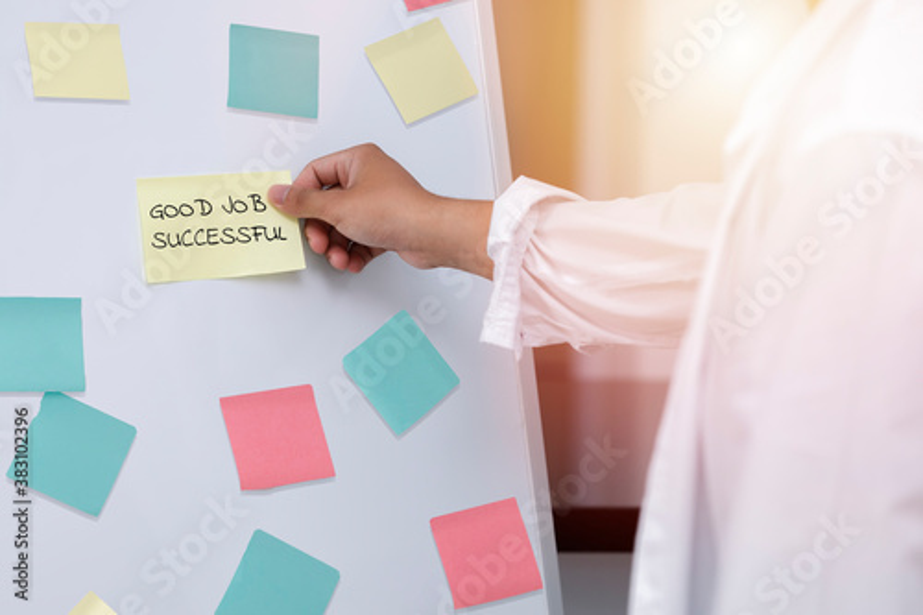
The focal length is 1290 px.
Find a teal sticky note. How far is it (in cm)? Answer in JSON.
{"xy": [74, 453], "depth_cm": 98.9}
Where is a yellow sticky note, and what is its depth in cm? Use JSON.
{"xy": [216, 228], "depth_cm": 104.0}
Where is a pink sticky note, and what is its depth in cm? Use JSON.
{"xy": [277, 438], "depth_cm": 104.9}
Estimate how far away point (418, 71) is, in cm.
112.6
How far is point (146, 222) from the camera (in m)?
1.02
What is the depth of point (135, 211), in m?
1.01
